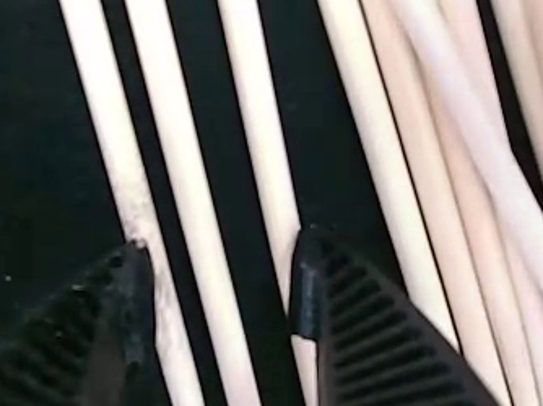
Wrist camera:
Query: Can you tell how far the point at column 521, row 343 is from the camera?
1: 0.27 meters
2: 0.14 meters
Result: 2: 0.14 meters
Query: i need the depth for the point at column 152, row 267
1: 0.06 meters
2: 0.55 meters
3: 0.12 meters
4: 0.26 meters
Result: 3: 0.12 meters
Query: What is the depth value of the point at column 179, row 60?
1: 0.11 meters
2: 0.22 meters
3: 0.16 meters
4: 0.32 meters
Result: 1: 0.11 meters
